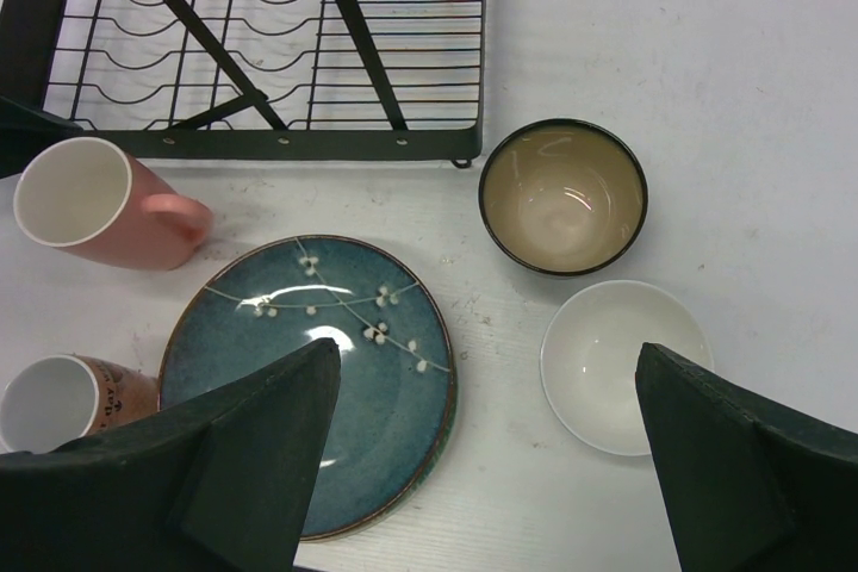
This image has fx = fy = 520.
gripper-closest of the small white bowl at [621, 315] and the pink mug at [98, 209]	The small white bowl
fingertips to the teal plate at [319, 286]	27.7cm
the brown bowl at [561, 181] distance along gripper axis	25.5cm
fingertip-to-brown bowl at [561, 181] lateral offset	5.7cm to the right
